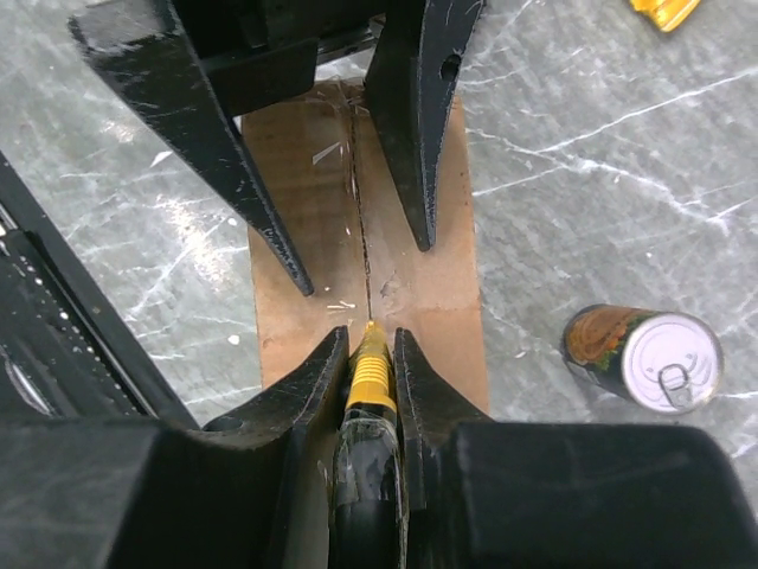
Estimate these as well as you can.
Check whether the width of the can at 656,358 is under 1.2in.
No.

